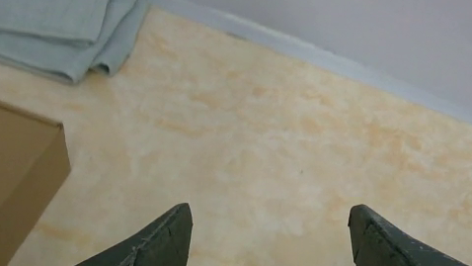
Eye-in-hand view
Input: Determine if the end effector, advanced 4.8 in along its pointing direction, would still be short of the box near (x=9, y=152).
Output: No
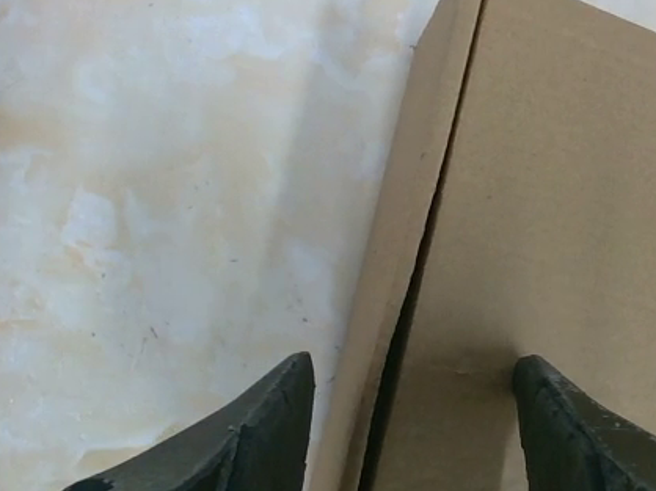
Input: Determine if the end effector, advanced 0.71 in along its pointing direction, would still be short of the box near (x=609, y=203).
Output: Yes
